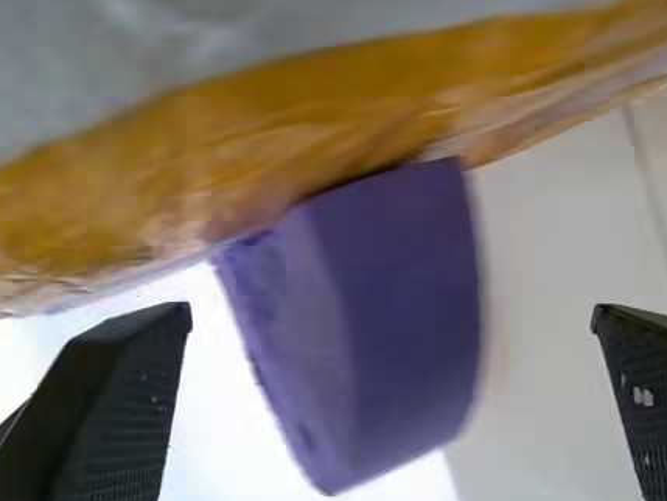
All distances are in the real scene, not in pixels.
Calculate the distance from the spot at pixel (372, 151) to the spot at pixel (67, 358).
4.6 centimeters.
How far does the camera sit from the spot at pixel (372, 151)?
8.3 centimeters.
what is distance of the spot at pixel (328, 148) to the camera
7.8 centimeters.
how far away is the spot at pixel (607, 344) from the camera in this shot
10.1 centimeters.
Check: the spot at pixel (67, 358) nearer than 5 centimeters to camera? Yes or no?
No.
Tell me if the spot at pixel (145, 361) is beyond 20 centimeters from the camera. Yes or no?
No.
